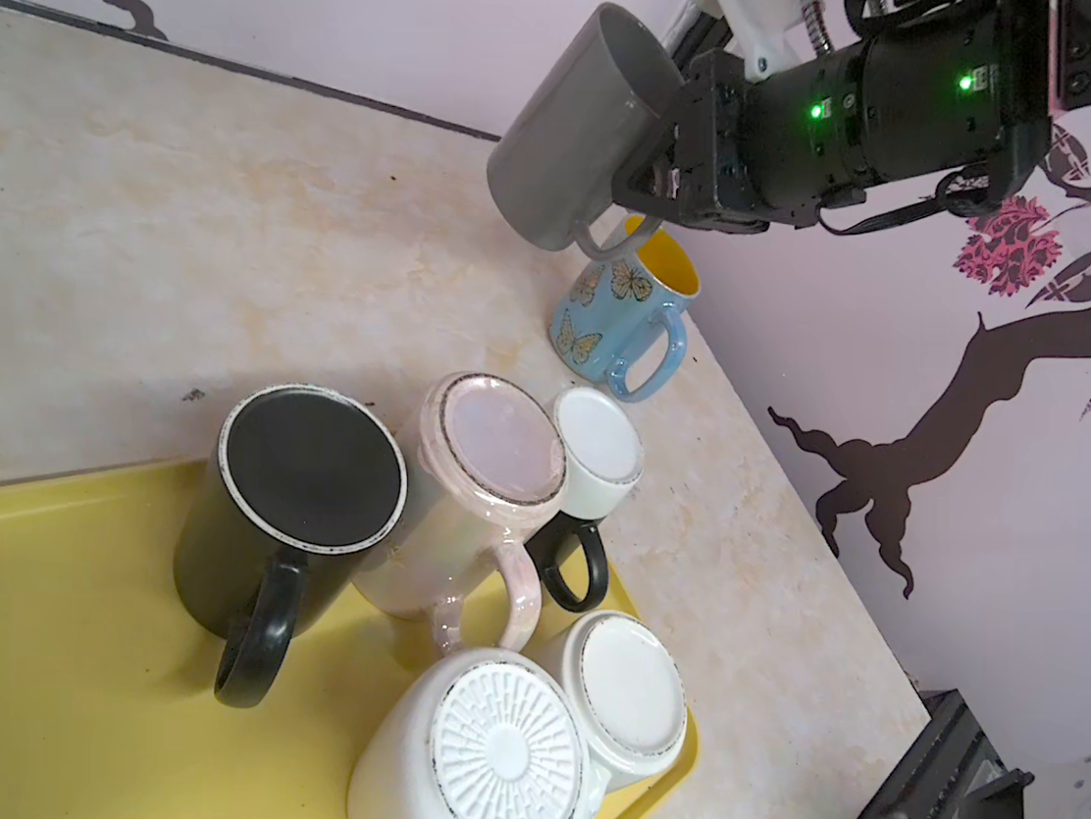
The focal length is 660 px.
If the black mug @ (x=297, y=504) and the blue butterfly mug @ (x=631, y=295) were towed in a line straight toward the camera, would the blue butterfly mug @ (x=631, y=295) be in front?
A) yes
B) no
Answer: B
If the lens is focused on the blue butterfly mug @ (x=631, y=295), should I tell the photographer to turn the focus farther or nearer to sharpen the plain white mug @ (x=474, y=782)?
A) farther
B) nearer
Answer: B
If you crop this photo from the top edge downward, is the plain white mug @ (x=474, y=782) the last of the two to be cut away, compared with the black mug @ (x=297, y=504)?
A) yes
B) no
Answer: A
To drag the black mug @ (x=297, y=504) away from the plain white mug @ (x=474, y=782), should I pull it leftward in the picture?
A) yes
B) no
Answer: A
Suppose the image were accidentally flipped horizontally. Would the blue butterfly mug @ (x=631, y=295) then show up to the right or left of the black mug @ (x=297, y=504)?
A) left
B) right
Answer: A
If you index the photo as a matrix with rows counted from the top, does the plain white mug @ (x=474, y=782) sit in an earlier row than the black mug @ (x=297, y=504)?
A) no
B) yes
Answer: A
